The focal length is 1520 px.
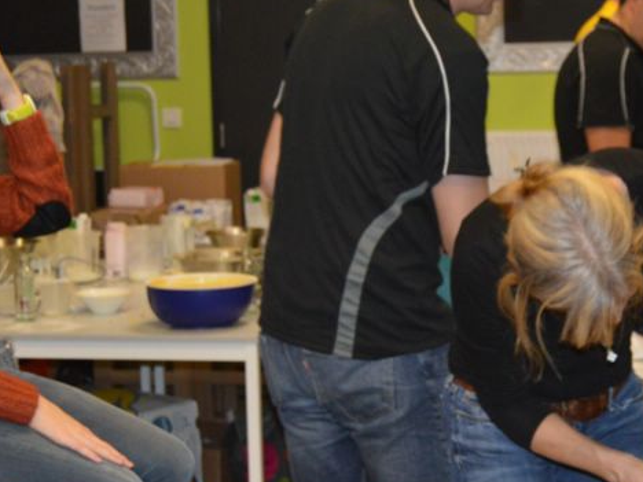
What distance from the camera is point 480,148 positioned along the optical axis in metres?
2.57

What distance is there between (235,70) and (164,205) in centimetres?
123

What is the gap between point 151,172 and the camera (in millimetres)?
6238

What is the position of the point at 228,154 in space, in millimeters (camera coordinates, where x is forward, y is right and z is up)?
(7124, -431, 404)

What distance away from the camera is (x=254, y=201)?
5304mm

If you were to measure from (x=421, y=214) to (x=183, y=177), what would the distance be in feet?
12.2

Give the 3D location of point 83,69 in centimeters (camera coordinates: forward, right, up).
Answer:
(625, -97, 70)

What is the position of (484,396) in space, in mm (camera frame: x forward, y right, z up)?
(2302, 247, -236)

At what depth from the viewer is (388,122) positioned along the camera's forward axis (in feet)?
8.37

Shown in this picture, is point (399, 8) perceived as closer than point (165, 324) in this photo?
Yes

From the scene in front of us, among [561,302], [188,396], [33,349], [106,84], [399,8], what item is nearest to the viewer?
[561,302]

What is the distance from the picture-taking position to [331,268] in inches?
102

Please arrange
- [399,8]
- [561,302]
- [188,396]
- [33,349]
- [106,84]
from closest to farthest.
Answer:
1. [561,302]
2. [399,8]
3. [33,349]
4. [188,396]
5. [106,84]

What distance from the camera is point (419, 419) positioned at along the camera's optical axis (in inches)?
102

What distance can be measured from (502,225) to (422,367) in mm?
442

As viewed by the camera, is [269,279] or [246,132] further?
[246,132]

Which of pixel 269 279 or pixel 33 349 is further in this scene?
pixel 33 349

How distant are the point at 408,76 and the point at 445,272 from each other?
194 cm

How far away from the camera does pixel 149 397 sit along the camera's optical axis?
4655 mm

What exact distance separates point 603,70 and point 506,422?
1.94 metres

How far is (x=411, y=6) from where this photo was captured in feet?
8.49

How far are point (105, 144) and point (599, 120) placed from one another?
2881mm

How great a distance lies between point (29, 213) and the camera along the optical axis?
10.2 ft
